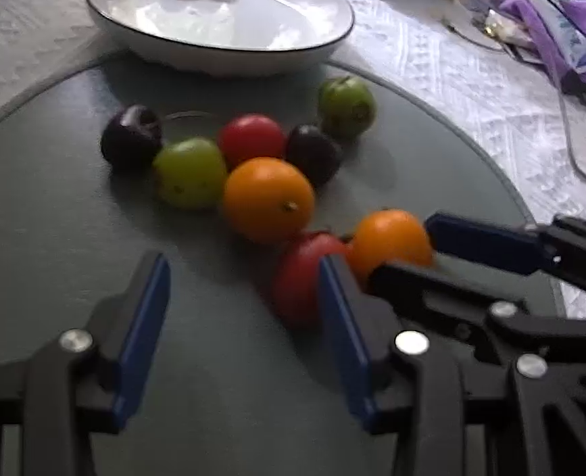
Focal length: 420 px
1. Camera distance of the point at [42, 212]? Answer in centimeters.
14.4
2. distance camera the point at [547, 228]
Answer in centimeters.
15.6
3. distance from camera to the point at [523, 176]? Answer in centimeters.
25.0
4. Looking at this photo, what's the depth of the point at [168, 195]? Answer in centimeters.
15.1
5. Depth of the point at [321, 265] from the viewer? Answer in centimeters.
12.1
